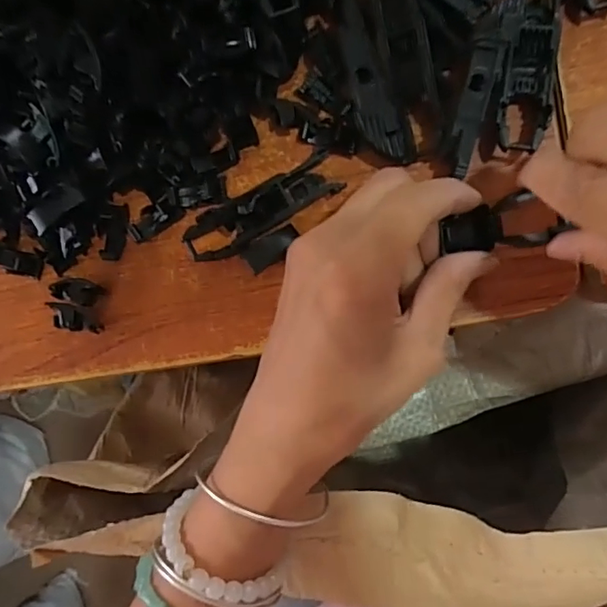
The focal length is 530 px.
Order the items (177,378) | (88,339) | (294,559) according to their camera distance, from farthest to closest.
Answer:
(177,378) → (294,559) → (88,339)

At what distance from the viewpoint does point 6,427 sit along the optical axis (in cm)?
89.9

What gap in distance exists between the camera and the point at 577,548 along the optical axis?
0.729 ft

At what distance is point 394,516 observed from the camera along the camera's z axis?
0.259 meters

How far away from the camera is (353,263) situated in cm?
17.0

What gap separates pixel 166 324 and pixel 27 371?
0.075 meters

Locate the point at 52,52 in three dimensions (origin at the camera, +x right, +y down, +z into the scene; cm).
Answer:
(-9.8, -9.8, 20.7)

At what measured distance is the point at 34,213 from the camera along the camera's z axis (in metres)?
0.238

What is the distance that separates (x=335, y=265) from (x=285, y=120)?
8.9 centimetres

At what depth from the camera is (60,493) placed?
296 mm

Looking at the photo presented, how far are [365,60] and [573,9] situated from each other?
8.8 centimetres

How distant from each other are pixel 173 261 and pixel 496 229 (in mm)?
143

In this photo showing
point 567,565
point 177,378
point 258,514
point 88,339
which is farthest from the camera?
point 177,378

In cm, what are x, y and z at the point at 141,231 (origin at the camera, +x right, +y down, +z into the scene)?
(-7.4, -3.3, 24.4)

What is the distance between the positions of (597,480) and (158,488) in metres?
0.247

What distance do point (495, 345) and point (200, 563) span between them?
20.9 centimetres

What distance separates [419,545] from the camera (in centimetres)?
25.5

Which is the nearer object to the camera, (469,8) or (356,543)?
(469,8)

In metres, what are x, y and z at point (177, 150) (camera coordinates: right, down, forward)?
(-0.054, -0.066, 0.230)

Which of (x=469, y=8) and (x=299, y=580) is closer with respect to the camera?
(x=469, y=8)

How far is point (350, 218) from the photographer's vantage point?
0.603 ft

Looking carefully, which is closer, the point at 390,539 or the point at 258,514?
the point at 258,514

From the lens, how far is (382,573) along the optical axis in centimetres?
26.5
